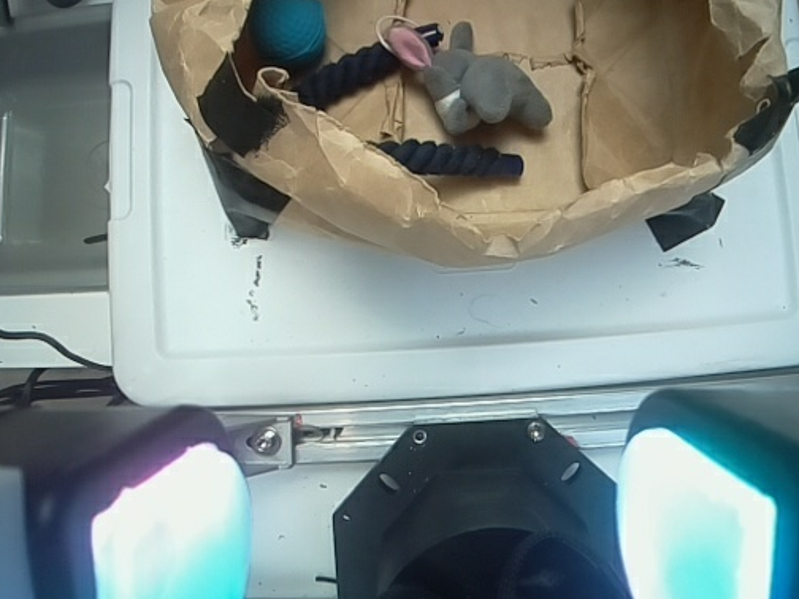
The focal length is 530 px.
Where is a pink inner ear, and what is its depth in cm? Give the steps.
Location: (409, 48)
Opposite edges: (391, 28), (428, 65)
Span in the image = √((428 − 391)² + (65 − 28)²) = 52 px
True span ≈ 2.6 cm
Distance = focal length × true span / span in the image = 530 × 2.6 / 52 = 26.5 cm
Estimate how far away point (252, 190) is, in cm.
21.0
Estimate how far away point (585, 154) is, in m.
0.282
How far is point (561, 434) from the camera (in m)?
0.268
